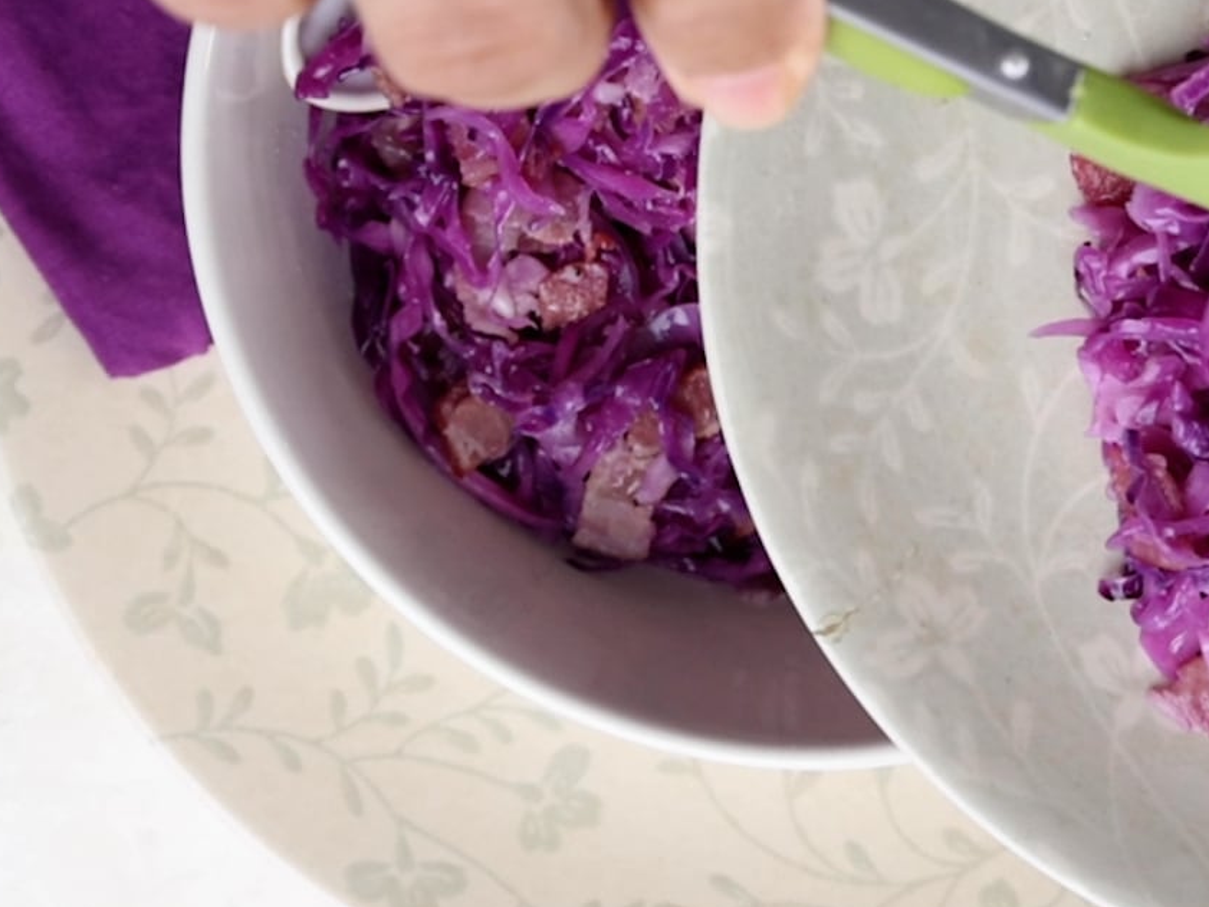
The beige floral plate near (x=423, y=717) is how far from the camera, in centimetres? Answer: 42.3 cm.
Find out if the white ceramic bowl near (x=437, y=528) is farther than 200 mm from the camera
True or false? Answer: True.
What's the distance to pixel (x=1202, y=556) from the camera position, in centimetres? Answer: 38.7 cm.
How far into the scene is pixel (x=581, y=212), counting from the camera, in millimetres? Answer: 425 mm.
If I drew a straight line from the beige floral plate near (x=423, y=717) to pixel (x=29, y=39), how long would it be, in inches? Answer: 5.1 in.
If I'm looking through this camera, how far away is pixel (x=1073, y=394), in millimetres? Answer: 398 mm.
